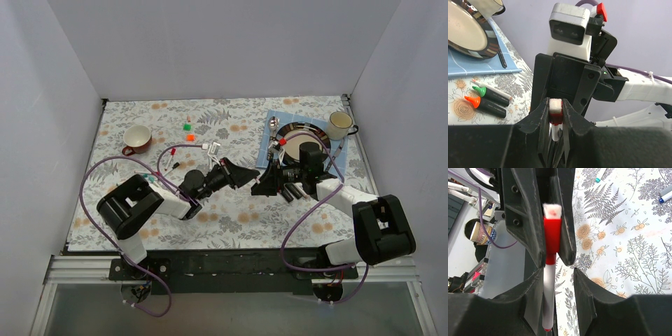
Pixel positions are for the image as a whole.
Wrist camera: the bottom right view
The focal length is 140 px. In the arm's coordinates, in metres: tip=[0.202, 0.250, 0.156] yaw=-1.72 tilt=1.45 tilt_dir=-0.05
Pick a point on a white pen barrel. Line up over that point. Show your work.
White pen barrel: at (549, 297)
Where the gripper would land: (613, 295)
Gap right in the image ≈ 0.010 m (as if seen from straight overhead; perspective puts the point's pixel left of the landing spot)
Gap up in the image ≈ -0.034 m
Image right, in the arm's axes = (cos(yaw), sin(yaw)) = (cos(-1.72), sin(-1.72)) = (-0.149, -0.989)
Image up, in the arm's axes = (-sin(yaw), cos(yaw)) = (0.989, -0.149)
Move = gap right * image right + gap up * image up = 0.010 * (-0.149, -0.989) + (-0.034) * (0.989, -0.149) = (-0.035, -0.005) m
New position = tip + move = (0.202, 0.250) + (-0.035, -0.005) = (0.167, 0.245) m
Distance to move = sqrt((-0.035)^2 + (-0.005)^2) = 0.035 m
Lined up already (within 0.02 m)? 0.035 >= 0.02, so no
